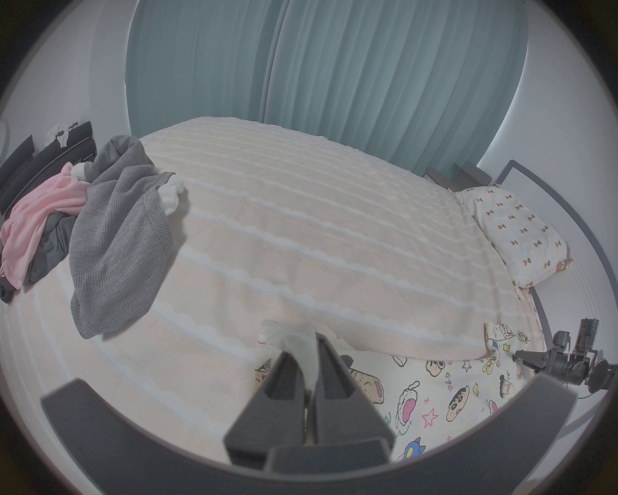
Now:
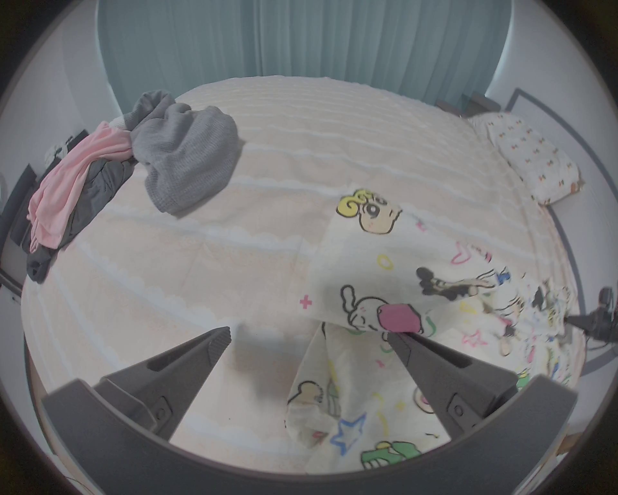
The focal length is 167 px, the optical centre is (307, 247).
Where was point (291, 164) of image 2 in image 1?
[218, 297]
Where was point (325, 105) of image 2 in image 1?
[300, 184]
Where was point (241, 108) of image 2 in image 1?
[209, 172]
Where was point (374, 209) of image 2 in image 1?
moved
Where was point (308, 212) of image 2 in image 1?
[216, 381]
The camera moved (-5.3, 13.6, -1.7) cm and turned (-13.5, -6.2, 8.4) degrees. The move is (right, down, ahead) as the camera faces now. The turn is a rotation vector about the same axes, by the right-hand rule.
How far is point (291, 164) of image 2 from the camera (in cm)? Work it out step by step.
Match in image 1: (218, 297)
Lens distortion: too large to triangulate
Depth by eye ≈ 20.6 cm
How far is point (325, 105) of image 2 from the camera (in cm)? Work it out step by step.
Match in image 1: (300, 184)
Lens distortion: too large to triangulate
Depth by eye ≈ 35.3 cm
